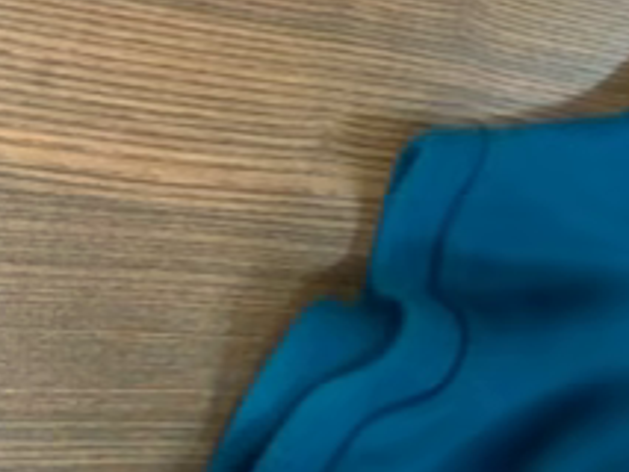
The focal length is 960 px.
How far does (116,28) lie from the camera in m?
0.24

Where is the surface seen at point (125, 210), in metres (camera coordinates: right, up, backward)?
(-0.049, 0.007, -0.245)

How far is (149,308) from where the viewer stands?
0.824 ft

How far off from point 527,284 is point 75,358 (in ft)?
0.42

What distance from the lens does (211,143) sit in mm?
251

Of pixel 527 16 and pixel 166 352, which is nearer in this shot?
pixel 166 352

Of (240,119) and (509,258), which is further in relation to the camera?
(509,258)

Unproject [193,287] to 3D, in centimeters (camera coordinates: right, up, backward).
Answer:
(-3.2, -1.3, -25.5)

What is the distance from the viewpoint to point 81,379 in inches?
9.74

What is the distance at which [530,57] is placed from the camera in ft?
0.92

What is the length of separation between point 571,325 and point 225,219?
10.7 centimetres

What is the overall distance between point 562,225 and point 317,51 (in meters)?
0.09

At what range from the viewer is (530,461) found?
28.3 cm

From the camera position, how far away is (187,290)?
0.25 m

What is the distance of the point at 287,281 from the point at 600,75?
11.5 cm

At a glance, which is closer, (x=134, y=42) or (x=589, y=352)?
(x=134, y=42)

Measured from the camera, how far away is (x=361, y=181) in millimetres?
267

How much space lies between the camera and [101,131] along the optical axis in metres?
0.24

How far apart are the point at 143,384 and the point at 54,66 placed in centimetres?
8.5

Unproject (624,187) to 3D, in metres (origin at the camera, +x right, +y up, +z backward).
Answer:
(0.092, 0.015, -0.287)

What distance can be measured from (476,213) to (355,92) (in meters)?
0.05
